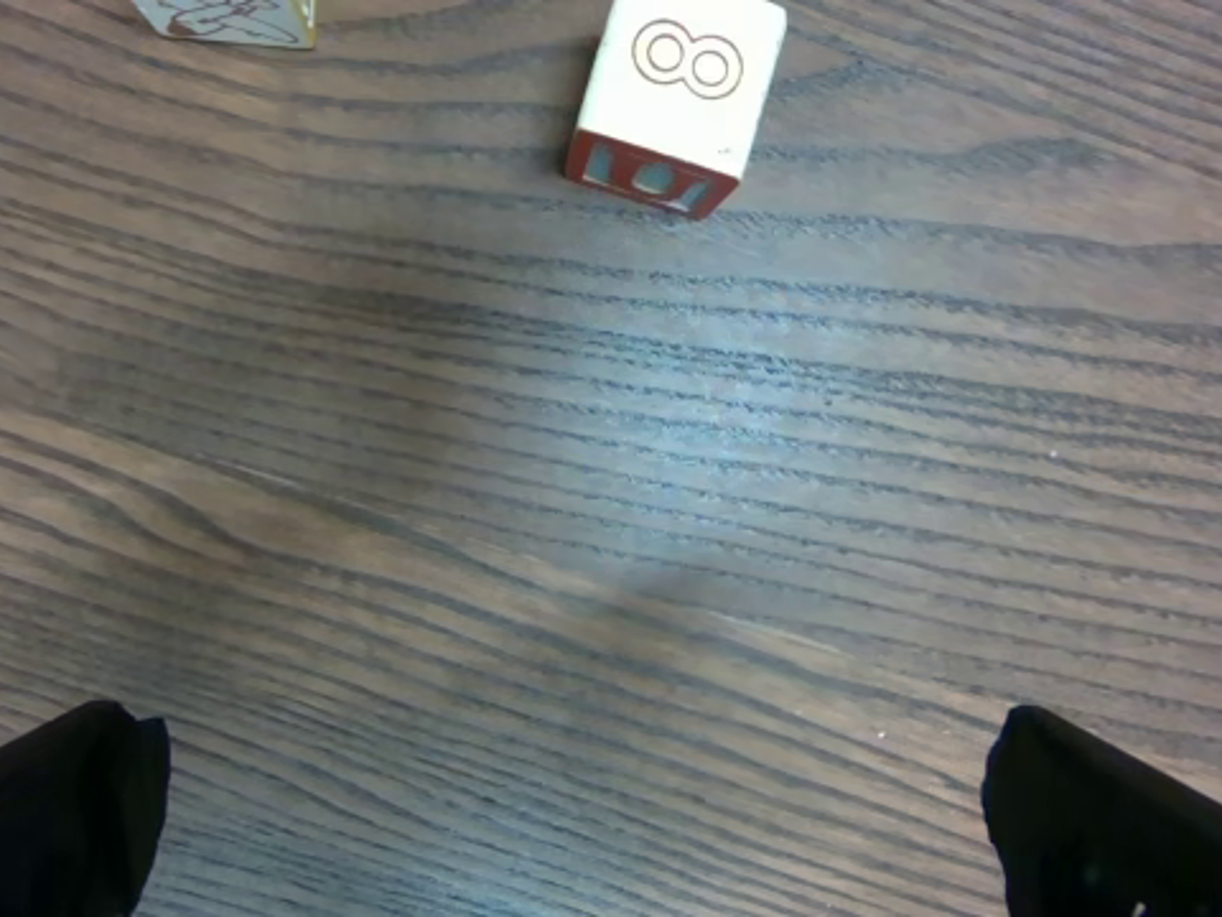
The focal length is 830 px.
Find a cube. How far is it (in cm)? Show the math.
Position in the image: (686, 59)
Opposite edges: (595, 68), (760, 119)
Span in pixels = sqrt((760 - 595)^2 + (119 - 68)^2) = 173 px
Physical span ≈ 3.0 cm
Depth = focal length * physical span / span in pixels = 830 * 3.0 / 173 = 14.4 cm
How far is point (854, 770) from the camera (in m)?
0.178
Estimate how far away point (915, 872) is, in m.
0.179
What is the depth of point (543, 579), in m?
0.173
